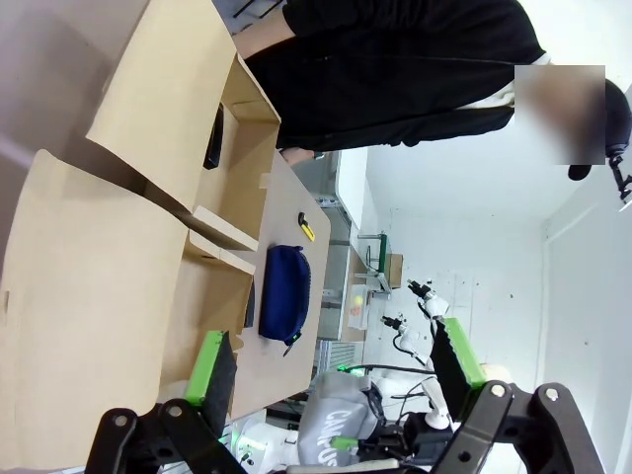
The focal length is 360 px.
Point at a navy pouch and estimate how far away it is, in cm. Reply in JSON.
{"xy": [288, 274], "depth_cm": 82.5}
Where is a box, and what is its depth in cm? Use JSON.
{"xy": [181, 66], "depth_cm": 31.7}
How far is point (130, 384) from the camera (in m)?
0.292
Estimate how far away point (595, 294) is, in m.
2.270
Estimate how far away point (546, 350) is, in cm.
307.1
